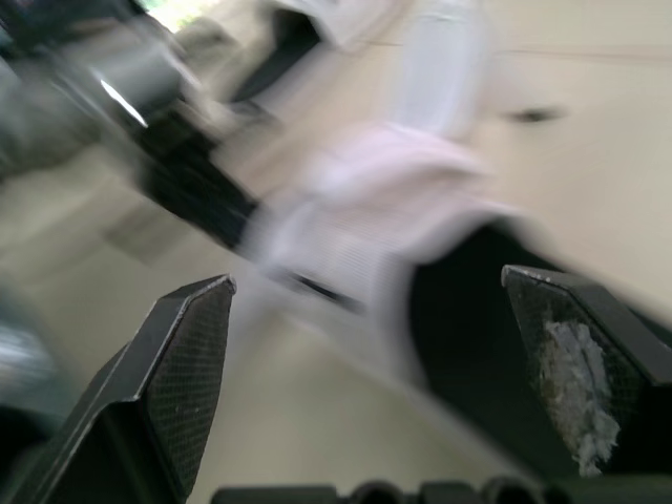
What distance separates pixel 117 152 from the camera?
211 mm

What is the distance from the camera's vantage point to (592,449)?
71 mm

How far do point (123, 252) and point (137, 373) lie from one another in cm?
32.7

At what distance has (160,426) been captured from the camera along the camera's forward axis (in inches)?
2.49

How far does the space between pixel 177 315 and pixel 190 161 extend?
16.2cm

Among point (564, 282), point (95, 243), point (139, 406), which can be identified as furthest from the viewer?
point (95, 243)

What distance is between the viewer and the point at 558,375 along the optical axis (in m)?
0.080

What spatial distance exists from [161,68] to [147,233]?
195 millimetres

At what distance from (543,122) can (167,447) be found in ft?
0.853

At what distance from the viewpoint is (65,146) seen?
24.9cm

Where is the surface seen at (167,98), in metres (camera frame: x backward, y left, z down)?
(-0.195, 0.081, -0.076)

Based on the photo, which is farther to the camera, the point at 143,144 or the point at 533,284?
the point at 143,144

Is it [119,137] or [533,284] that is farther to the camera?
[119,137]

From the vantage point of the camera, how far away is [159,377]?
64 mm

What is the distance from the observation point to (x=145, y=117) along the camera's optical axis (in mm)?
191

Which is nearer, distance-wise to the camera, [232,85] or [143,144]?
[143,144]

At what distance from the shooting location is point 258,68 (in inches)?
17.39

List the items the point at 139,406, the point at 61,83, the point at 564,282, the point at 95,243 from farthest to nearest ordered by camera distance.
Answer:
the point at 95,243, the point at 61,83, the point at 564,282, the point at 139,406

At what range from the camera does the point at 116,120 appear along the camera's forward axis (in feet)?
0.628

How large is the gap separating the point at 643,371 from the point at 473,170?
108 millimetres

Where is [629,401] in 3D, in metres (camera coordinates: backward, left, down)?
(-0.062, -0.045, 0.022)

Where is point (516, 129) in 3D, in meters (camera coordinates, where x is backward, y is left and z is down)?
(-0.248, -0.111, -0.078)

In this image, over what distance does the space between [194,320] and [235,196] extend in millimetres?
150
